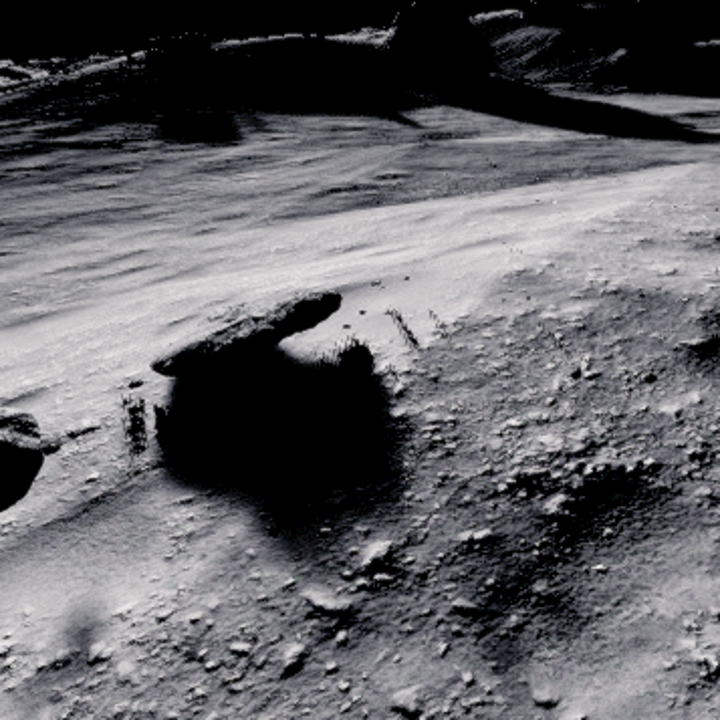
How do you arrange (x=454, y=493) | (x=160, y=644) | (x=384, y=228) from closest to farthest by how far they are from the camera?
1. (x=160, y=644)
2. (x=454, y=493)
3. (x=384, y=228)

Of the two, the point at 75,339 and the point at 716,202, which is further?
the point at 716,202

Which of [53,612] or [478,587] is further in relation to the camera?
[53,612]

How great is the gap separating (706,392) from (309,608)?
2.06 m

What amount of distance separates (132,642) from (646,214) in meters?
6.05

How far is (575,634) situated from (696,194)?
7287 mm

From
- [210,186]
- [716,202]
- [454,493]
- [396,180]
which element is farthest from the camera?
[210,186]

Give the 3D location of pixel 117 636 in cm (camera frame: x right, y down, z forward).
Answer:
(-79, 92, 222)

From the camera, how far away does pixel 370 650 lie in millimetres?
1997

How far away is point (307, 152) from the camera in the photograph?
17228 millimetres

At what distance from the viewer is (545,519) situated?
2.35 m

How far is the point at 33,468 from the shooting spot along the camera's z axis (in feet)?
7.06

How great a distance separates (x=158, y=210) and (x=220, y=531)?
11.7m

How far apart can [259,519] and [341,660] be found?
764mm

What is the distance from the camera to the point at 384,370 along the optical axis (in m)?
3.48

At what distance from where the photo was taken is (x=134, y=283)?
858cm

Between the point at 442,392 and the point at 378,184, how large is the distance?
32.8ft

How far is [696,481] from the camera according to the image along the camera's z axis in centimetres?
239

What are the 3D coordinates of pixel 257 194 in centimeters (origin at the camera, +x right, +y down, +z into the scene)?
(-190, -318, 1315)

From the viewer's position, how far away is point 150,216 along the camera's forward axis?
12.9 metres

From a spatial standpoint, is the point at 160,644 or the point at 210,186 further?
the point at 210,186

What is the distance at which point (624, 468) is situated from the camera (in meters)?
2.52

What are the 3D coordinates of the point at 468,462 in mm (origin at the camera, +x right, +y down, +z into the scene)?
(475, 442, 2701)
